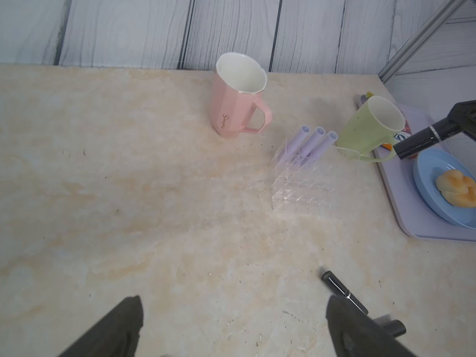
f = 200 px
[request] How far would the fingers have to move in a straight line to touch the black lipstick at pixel (424, 140)?
A) 54.1 cm
B) 27.1 cm
[reply] B
